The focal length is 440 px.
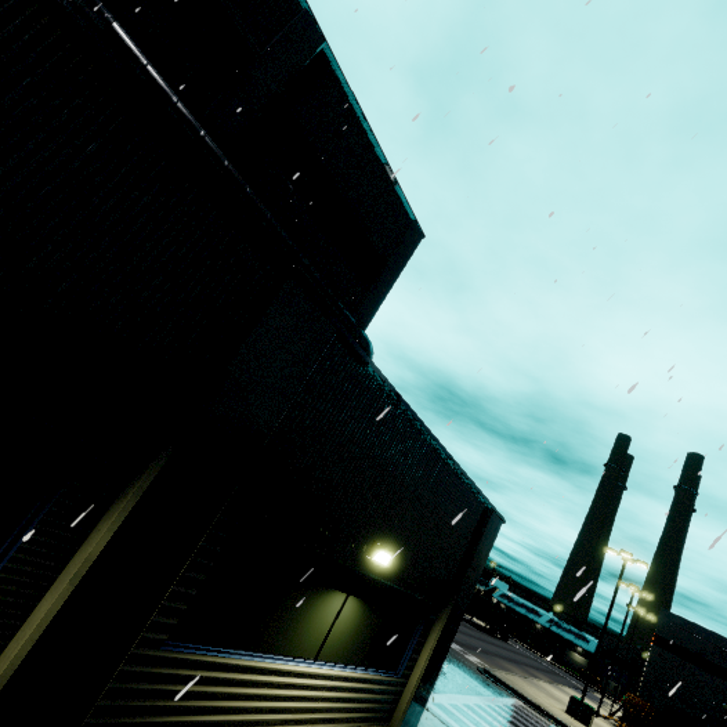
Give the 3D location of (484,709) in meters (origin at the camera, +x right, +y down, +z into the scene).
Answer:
(4.56, 12.96, 16.09)

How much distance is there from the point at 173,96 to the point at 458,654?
98.5 ft

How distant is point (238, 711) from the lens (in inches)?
229

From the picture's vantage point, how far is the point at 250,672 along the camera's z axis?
5.85 m

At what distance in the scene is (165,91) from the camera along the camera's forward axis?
10.2 meters

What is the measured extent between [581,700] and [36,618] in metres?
31.2

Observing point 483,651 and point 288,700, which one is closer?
point 288,700

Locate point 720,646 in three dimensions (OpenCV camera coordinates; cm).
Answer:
(3228, 2552, 3779)

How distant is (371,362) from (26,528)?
3933mm

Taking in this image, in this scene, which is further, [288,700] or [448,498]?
[448,498]

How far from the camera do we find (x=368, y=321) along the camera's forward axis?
17.8 m

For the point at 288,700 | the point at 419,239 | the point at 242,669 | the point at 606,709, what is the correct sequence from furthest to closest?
the point at 606,709 > the point at 419,239 > the point at 288,700 > the point at 242,669

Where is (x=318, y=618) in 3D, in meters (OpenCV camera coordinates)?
(-0.68, 3.98, 6.87)

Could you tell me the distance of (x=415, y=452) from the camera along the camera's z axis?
7.79 metres

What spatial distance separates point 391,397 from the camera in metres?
6.79

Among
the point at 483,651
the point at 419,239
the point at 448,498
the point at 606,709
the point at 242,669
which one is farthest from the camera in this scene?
the point at 606,709

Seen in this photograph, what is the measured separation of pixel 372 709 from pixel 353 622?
2317 mm

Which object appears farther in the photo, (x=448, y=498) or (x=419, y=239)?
(x=419, y=239)

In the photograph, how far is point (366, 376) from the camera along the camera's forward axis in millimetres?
6460

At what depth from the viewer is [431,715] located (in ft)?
36.3

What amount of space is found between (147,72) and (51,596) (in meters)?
10.4

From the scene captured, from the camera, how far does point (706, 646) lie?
126 feet

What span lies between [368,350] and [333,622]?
35.1 ft
